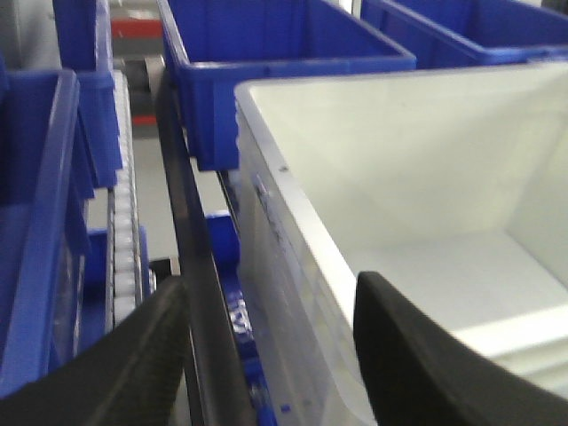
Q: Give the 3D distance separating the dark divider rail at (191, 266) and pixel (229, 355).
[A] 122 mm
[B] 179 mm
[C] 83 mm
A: A
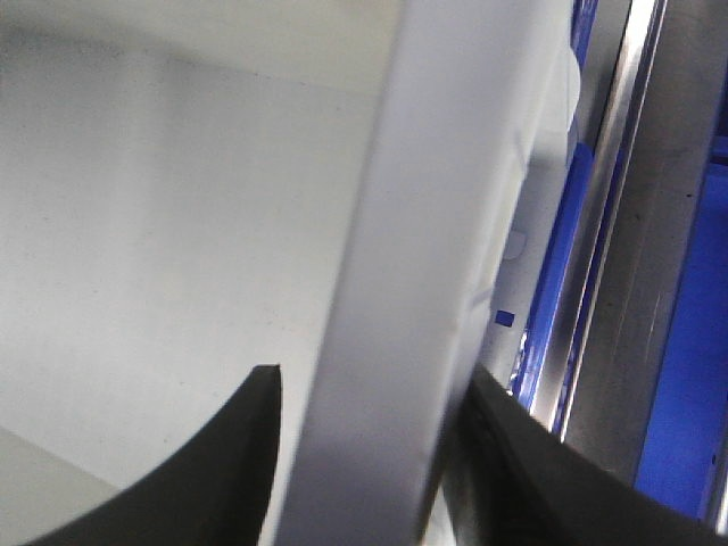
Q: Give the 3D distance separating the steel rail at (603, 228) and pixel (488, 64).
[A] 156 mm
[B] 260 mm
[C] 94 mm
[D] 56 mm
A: B
